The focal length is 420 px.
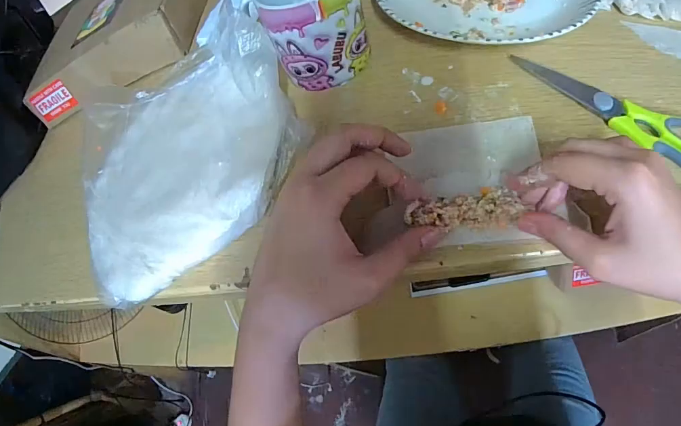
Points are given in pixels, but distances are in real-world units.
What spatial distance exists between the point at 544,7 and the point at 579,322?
0.538 meters

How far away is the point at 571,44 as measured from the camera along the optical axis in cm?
31.1

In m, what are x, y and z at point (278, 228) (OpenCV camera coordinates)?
(-0.037, 0.009, 0.245)

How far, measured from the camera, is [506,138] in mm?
282

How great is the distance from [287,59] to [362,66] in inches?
2.64

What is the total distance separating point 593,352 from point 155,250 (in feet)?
3.681

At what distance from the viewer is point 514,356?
2.074ft

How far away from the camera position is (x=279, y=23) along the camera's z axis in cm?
28.7

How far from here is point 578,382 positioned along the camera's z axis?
55.5cm

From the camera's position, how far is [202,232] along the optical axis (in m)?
0.298

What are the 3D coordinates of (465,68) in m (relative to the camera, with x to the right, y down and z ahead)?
(0.098, -0.122, 0.323)

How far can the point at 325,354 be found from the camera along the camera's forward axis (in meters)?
0.741

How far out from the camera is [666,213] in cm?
16.2

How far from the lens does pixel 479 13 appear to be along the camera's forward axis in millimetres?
345

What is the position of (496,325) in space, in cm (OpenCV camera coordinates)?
(26.2, 19.5, 66.2)
